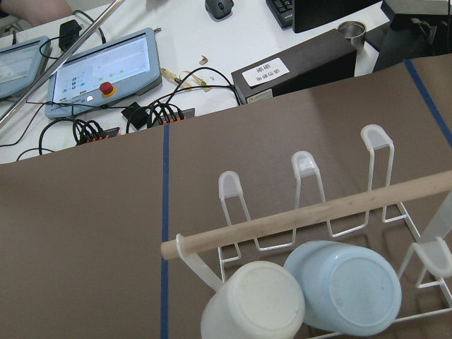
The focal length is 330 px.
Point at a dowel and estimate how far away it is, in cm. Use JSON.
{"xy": [426, 186], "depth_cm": 22.5}
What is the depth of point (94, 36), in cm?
96.8
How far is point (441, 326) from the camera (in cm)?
32.4
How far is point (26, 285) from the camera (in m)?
0.462
